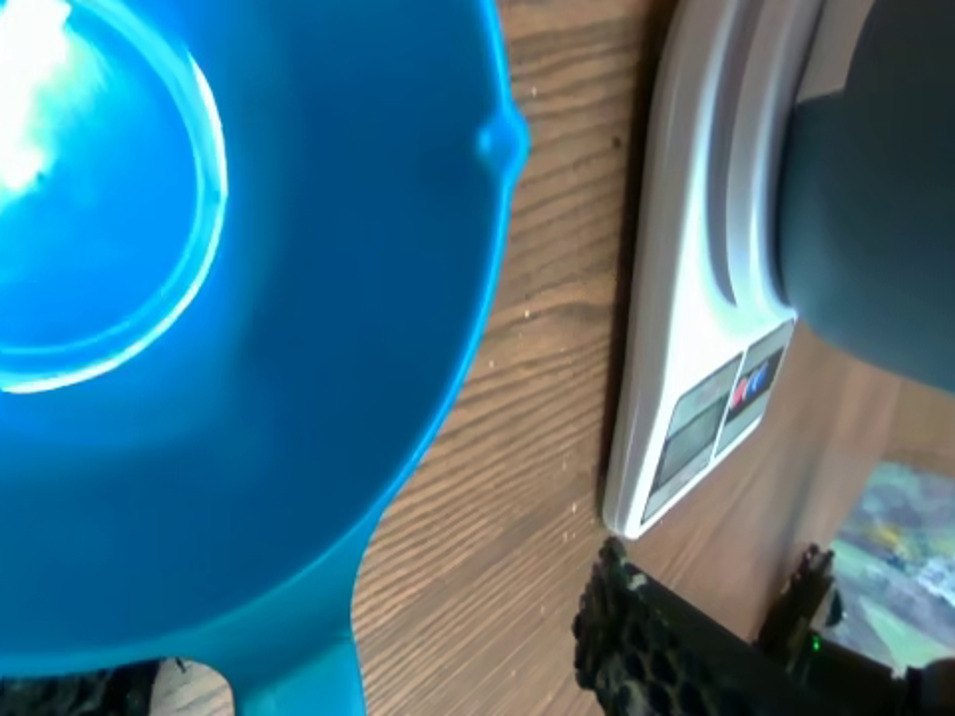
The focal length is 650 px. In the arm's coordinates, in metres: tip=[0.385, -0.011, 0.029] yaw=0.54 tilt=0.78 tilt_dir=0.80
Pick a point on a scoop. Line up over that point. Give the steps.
Scoop: at (46, 299)
Where the gripper would land: (234, 492)
Offset right in the image ≈ -0.029 m
Offset up in the image ≈ 0.042 m
Image right, in the arm's axes = (cos(yaw), sin(yaw)) = (cos(0.54), sin(0.54)) = (0.858, 0.514)
Image up, in the arm's axes = (-sin(yaw), cos(yaw)) = (-0.514, 0.858)
Move = offset right × image right + offset up × image up = -0.029 × (0.858, 0.514) + 0.042 × (-0.514, 0.858) = (-0.046, 0.021) m
New position = tip + move = (0.385, -0.011) + (-0.046, 0.021) = (0.339, 0.010) m
Length of the move = √((-0.046)² + 0.021²) = 0.051 m
Lined up before the move (within 0.02 m)? 0.051 ≥ 0.02, so no
